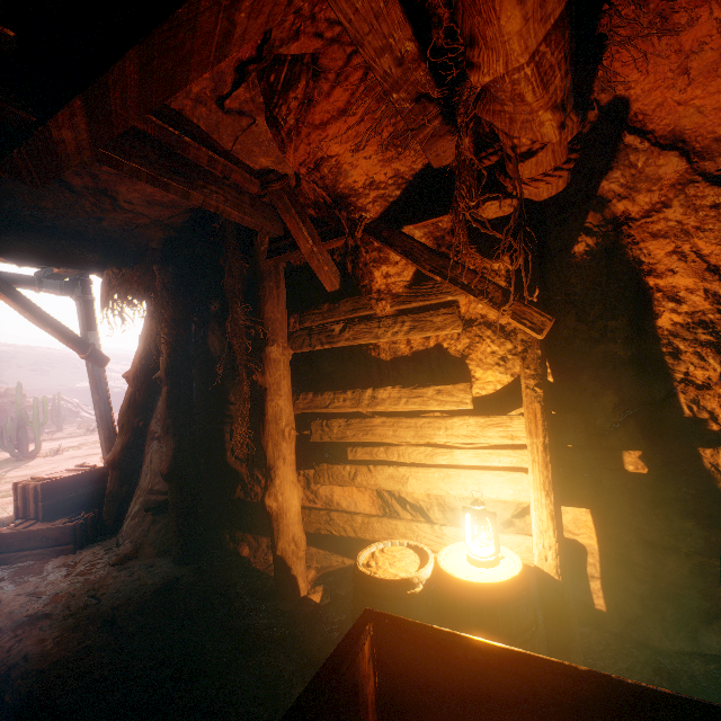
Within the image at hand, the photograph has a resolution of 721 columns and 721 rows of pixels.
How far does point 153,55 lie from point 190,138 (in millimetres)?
993

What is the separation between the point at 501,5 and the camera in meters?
1.18

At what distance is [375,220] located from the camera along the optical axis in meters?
3.21

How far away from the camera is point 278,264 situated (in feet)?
13.5

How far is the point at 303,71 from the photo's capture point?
225 centimetres

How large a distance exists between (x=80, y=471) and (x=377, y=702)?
22.2 ft

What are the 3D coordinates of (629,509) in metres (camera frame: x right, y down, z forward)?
(2.25, 1.25, 3.02)

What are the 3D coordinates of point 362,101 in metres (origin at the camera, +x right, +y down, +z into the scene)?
(0.01, -1.78, 2.48)

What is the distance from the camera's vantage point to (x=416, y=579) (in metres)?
2.49

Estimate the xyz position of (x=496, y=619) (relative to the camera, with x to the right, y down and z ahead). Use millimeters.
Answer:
(866, 1649, 2299)

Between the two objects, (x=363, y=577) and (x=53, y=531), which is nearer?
(x=363, y=577)

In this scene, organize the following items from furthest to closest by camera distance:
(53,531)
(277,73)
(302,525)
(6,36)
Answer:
(53,531)
(302,525)
(277,73)
(6,36)

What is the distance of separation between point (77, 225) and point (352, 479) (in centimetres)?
405

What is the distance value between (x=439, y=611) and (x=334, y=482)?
1.70m

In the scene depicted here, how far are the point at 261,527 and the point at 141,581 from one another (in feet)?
5.06

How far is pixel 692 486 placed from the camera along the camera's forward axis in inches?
109

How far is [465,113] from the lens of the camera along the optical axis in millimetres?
2213

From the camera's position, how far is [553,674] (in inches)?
45.5

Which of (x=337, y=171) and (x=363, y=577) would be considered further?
(x=337, y=171)

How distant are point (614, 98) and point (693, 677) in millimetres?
4283

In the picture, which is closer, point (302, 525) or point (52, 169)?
point (52, 169)

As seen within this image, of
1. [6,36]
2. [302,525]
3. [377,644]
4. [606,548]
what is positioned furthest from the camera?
[302,525]

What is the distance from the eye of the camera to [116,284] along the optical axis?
441cm
